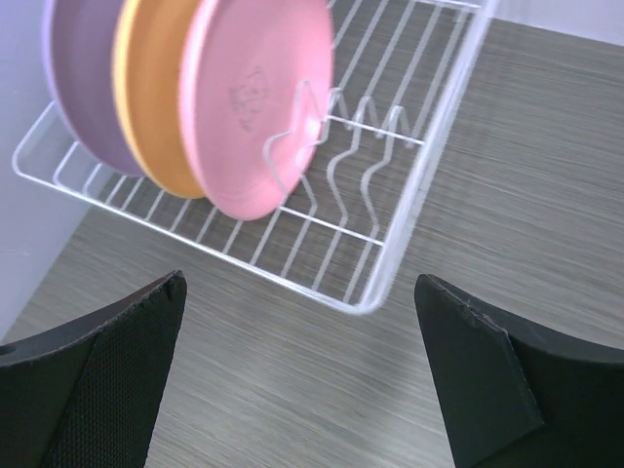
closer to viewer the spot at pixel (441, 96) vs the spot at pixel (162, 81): the spot at pixel (162, 81)
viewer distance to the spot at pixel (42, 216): 380 mm
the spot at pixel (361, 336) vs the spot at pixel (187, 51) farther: the spot at pixel (361, 336)
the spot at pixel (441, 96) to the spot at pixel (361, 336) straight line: 265 mm
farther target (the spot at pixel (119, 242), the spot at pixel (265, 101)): the spot at pixel (119, 242)
